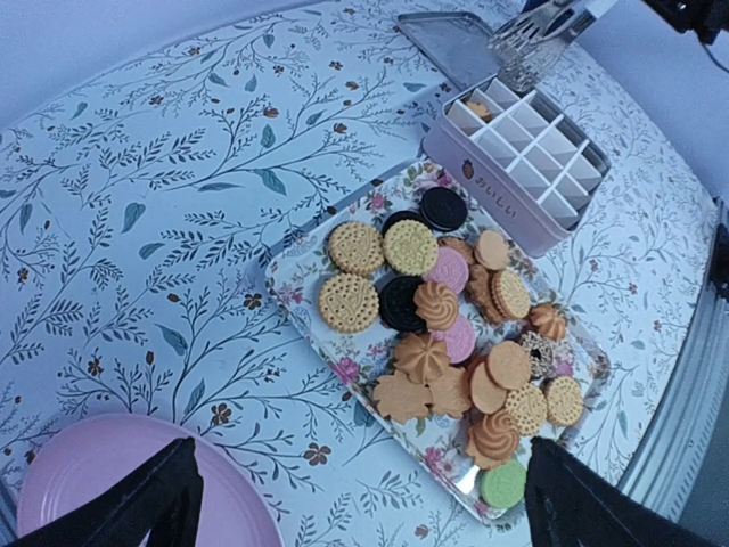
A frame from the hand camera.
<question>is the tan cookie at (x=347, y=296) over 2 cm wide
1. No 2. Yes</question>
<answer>2</answer>
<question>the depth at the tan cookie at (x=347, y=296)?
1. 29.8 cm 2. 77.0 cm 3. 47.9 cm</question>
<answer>1</answer>
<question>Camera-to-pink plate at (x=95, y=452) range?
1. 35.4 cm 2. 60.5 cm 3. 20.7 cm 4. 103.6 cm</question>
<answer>3</answer>
